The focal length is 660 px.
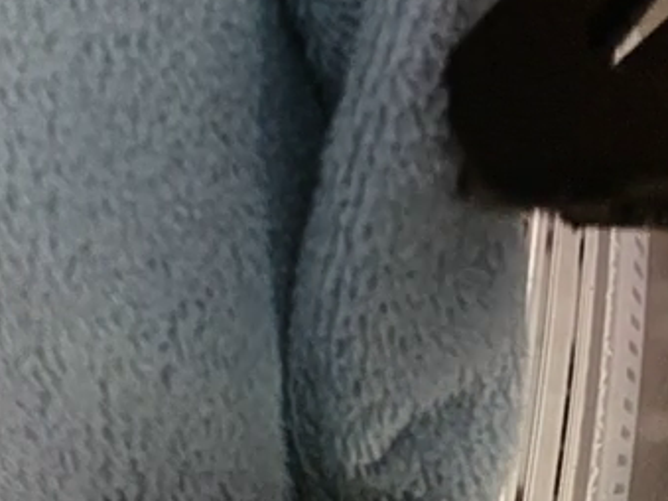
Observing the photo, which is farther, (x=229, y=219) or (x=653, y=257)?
(x=653, y=257)

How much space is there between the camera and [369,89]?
0.066m

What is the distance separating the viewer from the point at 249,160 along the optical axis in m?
0.076

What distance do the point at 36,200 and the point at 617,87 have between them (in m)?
0.051

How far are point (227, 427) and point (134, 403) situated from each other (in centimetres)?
1.4

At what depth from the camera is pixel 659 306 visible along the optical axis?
29.5 centimetres

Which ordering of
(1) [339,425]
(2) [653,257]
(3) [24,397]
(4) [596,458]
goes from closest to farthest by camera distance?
(3) [24,397]
(1) [339,425]
(4) [596,458]
(2) [653,257]

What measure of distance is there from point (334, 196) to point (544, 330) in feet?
0.410

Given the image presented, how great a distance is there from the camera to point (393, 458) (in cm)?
7.7

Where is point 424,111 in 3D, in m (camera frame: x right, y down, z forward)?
(0.009, -0.014, 0.064)

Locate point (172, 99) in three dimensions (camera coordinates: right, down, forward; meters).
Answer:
(-0.017, -0.016, 0.068)

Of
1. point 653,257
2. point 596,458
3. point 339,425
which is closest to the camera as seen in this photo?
point 339,425

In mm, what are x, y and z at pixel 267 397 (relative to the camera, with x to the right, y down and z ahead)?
(-8, 18, 79)

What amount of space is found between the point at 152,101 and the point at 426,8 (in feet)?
0.097

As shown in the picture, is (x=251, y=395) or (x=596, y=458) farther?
(x=596, y=458)

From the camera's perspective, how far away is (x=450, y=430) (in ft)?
0.255

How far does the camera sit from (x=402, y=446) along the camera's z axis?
0.253 feet

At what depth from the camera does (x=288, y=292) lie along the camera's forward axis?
0.081 metres

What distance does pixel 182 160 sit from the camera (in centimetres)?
6.9

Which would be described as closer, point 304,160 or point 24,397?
point 24,397

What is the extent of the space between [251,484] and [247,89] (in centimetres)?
4.7

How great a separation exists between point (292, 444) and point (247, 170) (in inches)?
1.35

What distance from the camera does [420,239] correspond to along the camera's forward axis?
0.232ft
